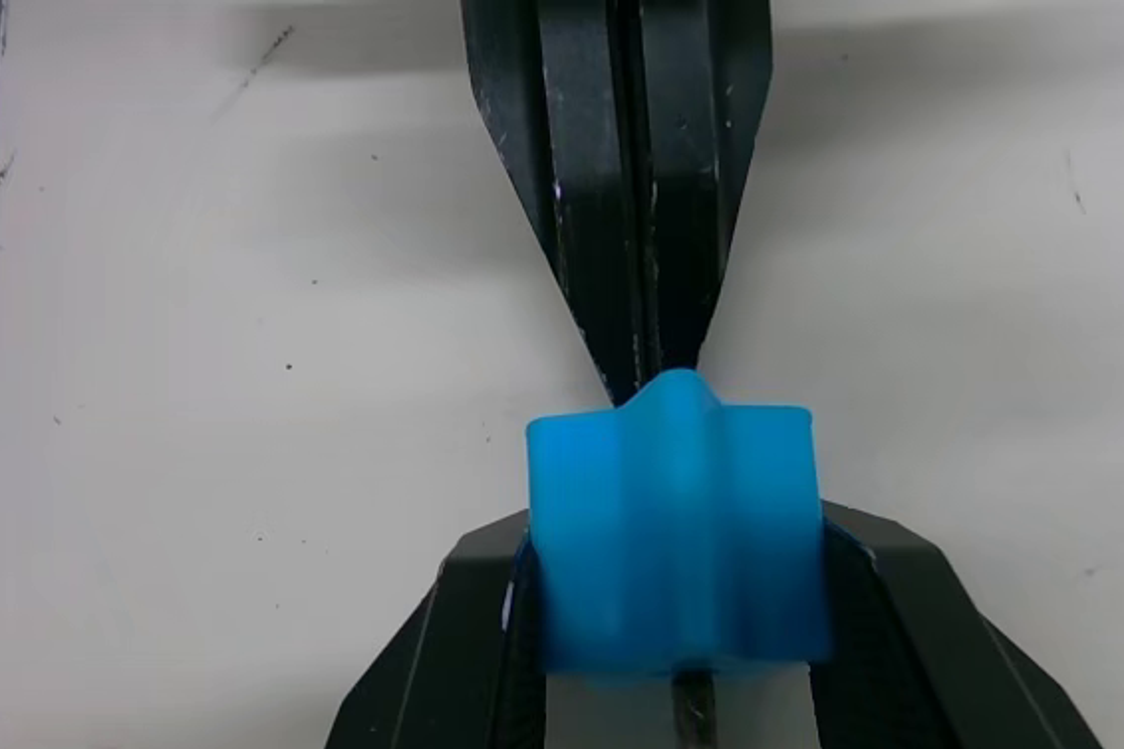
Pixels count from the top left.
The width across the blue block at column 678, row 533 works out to 31 mm.
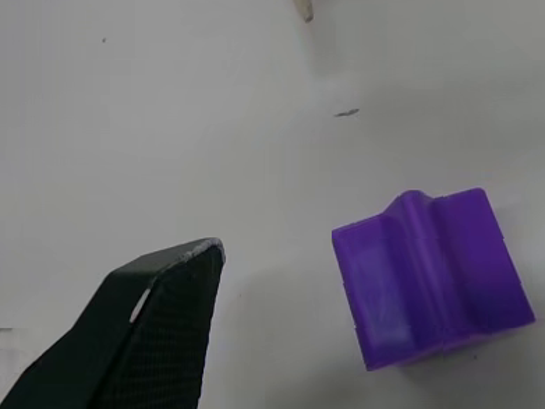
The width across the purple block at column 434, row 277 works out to 30 mm.
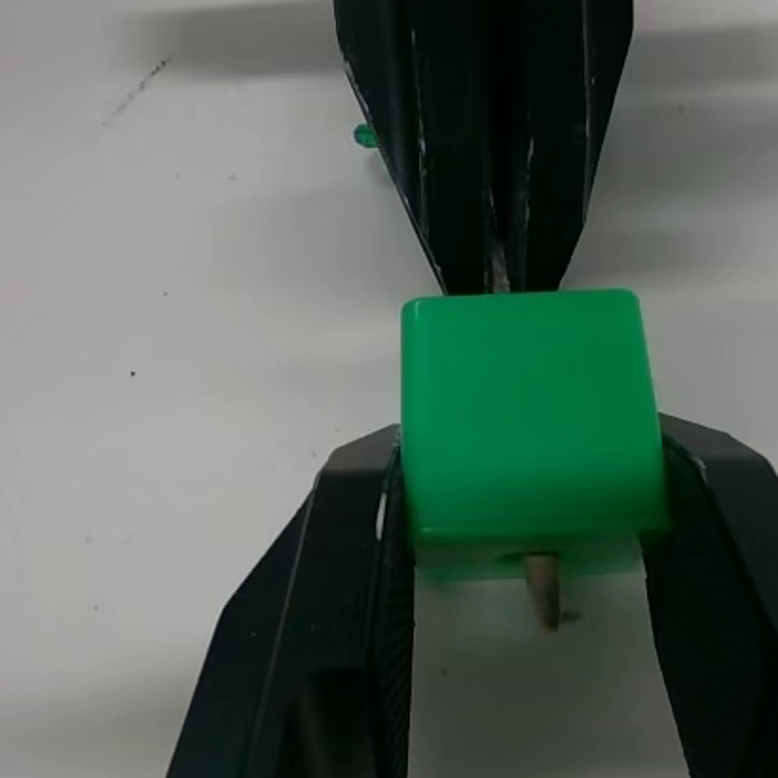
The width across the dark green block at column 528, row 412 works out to 27 mm.
